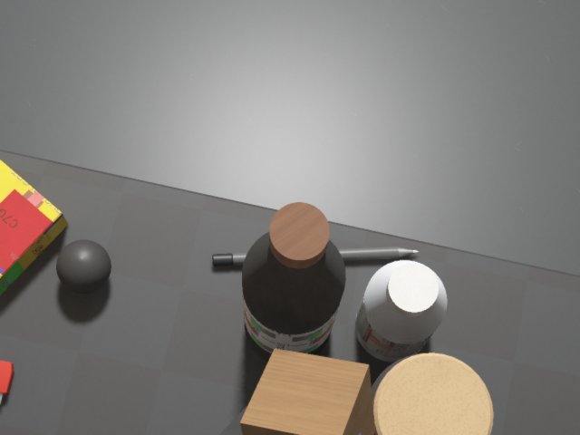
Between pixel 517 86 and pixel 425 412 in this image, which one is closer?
pixel 425 412

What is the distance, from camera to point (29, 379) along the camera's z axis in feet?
2.543

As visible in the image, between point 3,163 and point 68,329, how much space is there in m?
0.123

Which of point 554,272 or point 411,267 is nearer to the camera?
point 411,267

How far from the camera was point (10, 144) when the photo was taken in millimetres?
1705

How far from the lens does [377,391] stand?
25.24 inches

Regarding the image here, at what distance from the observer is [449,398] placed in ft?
2.097

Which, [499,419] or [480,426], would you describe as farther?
[499,419]

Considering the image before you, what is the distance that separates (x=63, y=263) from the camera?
2.510 feet

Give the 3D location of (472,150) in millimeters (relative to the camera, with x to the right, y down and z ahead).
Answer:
(274, -100, 1722)

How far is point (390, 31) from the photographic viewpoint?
1775 mm

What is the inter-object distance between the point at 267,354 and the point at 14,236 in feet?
0.620

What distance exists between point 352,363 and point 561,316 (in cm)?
26.5

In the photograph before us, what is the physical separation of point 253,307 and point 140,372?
159 mm

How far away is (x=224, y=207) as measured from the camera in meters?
0.814

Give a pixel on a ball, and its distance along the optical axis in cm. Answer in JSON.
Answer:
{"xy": [83, 266], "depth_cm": 76.1}

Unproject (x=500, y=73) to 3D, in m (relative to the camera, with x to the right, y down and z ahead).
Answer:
(0.323, -0.220, 1.759)

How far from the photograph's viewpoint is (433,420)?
0.635m
